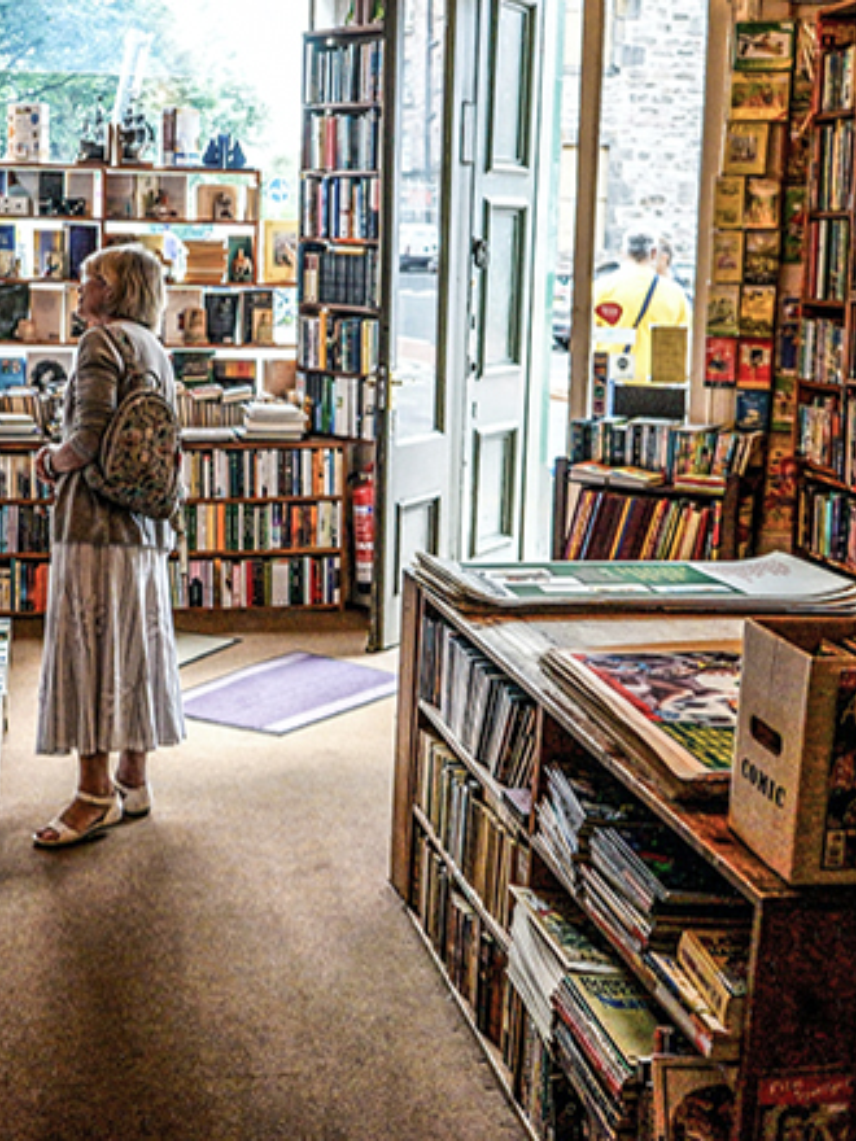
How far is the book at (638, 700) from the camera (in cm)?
226.6
